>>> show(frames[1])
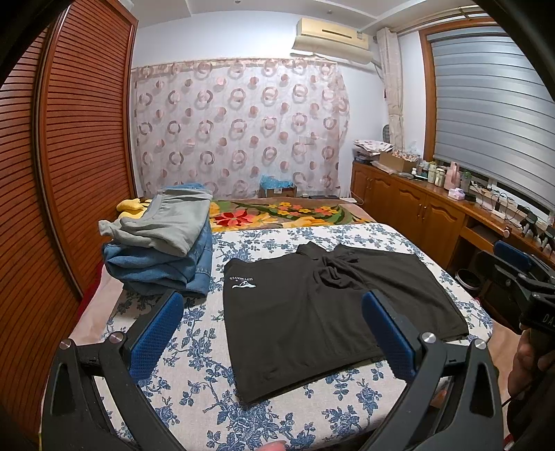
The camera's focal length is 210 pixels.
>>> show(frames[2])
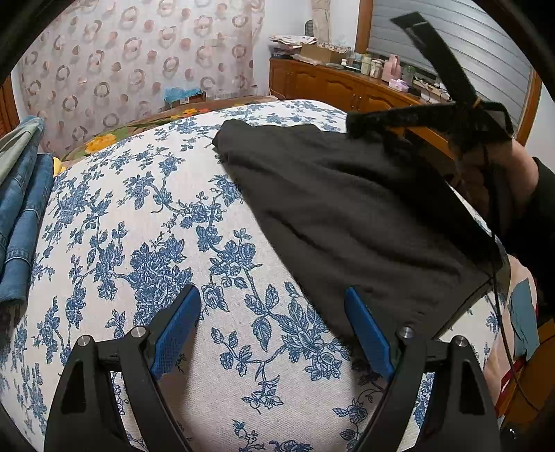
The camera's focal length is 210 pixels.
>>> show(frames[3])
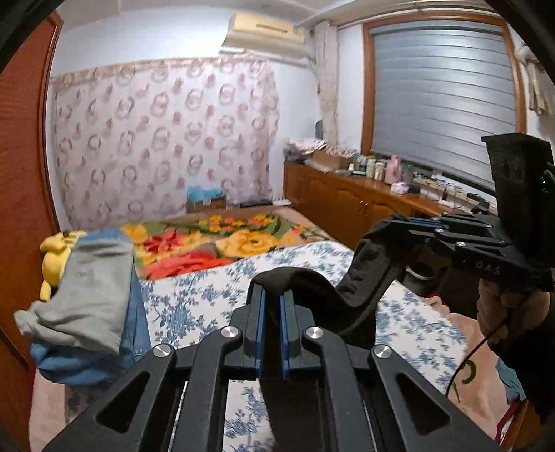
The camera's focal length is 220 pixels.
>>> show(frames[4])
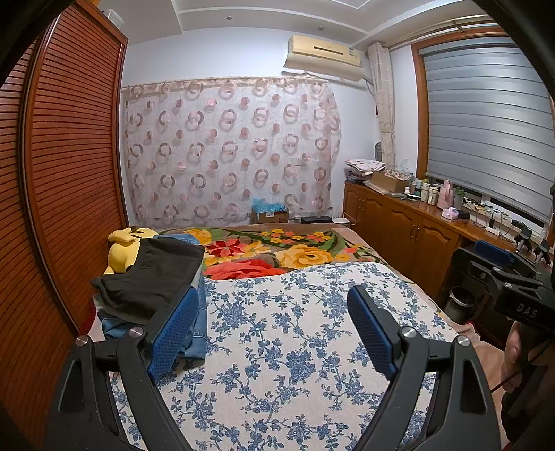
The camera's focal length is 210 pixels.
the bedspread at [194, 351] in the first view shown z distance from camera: 0.23 meters
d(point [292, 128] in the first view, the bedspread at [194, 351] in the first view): 2.07 meters
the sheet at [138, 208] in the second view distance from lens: 0.16 meters
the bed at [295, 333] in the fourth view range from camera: 0.35 meters
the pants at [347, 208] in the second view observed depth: 0.15 meters
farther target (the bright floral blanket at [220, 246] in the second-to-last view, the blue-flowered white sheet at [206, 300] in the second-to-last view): the bright floral blanket
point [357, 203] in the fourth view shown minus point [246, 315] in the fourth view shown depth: 1.60 meters
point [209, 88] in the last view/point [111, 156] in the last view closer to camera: point [111, 156] in the last view
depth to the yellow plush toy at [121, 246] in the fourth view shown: 0.82 meters
